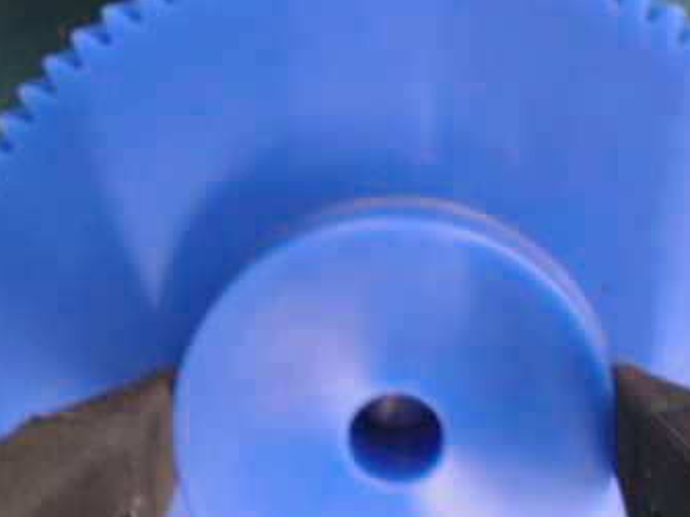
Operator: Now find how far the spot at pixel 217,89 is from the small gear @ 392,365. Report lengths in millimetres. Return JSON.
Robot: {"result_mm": 35}
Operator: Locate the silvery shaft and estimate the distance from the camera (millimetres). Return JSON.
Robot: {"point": null, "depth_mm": null}
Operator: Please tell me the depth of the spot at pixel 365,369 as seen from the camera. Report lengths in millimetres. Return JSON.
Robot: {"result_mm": 136}
